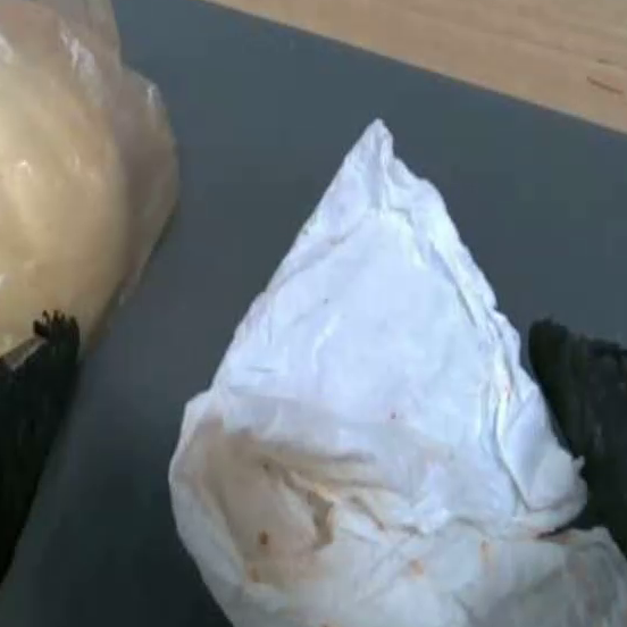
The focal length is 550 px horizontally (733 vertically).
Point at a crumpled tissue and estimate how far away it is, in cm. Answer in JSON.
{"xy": [398, 475], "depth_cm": 9.4}
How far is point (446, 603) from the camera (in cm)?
8.5
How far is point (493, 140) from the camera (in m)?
0.17
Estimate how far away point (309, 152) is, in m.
0.17
